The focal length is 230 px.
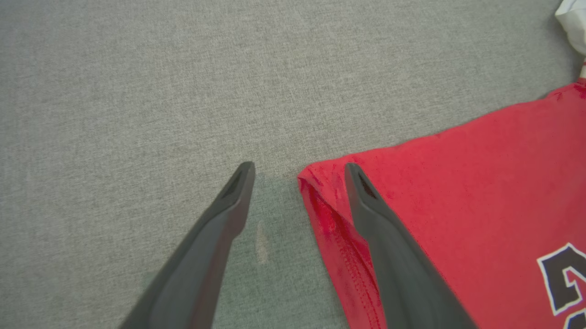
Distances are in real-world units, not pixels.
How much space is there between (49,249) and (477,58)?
335mm

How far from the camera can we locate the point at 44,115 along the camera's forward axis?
142 millimetres

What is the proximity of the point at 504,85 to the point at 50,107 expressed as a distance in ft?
1.12

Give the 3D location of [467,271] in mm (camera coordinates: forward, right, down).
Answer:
(133, 107, 71)

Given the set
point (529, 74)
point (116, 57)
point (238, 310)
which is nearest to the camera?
point (238, 310)

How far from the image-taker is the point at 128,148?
0.459 ft

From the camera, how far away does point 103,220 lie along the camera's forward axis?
0.428 ft

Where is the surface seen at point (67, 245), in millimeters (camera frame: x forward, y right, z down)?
(126, -135, 53)

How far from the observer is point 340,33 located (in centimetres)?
17.3

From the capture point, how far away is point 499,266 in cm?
13.4

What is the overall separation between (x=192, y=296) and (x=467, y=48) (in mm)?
247

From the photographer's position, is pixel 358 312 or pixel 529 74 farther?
pixel 529 74

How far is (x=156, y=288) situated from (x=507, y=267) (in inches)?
7.55

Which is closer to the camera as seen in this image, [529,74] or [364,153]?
[364,153]

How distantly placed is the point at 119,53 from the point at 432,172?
0.24 metres

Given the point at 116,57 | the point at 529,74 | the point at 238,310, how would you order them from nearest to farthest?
the point at 238,310, the point at 116,57, the point at 529,74

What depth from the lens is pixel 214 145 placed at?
0.473 feet

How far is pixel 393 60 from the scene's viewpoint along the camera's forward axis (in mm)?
170

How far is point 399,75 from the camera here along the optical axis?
0.17 m

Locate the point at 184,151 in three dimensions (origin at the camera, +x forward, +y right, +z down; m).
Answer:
(0.142, -0.069, -0.003)

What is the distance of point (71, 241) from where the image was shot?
0.416ft

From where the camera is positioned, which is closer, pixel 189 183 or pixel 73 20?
pixel 189 183

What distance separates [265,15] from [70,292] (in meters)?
0.23
